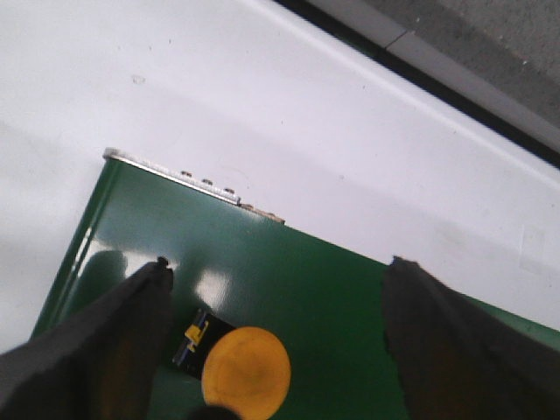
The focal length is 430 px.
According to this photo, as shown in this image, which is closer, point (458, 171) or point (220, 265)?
point (220, 265)

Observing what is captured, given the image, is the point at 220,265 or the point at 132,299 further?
the point at 220,265

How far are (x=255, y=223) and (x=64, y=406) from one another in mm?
197

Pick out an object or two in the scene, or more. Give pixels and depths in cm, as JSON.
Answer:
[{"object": "green belt", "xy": [332, 297], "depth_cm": 27.4}]

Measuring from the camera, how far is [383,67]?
402mm

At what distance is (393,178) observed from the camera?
38.7cm

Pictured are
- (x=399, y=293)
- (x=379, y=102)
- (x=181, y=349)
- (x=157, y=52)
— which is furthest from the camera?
(x=379, y=102)

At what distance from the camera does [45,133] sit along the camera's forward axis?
0.942 feet

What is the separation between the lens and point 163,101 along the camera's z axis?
1.046 feet

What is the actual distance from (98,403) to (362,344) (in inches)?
8.90

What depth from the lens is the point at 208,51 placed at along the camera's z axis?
33.9 centimetres

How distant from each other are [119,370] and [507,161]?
451mm

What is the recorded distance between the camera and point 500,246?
422 mm

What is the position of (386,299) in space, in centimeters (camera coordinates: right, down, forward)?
(3.0, 3.1, 12.1)

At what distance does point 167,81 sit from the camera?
32.2 cm

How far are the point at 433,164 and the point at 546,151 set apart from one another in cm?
14.8

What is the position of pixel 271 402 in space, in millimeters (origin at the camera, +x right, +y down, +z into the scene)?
(-4, 96, 197)

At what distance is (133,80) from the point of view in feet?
1.027
